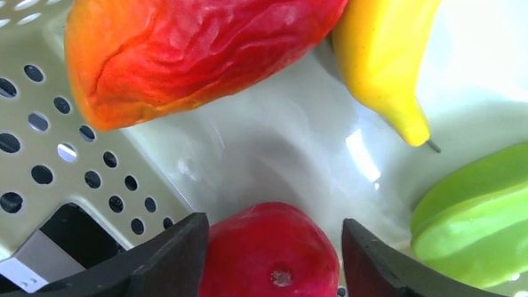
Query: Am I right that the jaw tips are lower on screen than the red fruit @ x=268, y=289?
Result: no
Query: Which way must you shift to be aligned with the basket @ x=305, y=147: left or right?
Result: right
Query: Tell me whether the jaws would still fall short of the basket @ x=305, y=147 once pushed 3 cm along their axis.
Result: yes
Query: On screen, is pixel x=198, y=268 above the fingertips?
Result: no
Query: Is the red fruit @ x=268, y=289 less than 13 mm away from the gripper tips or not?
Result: no
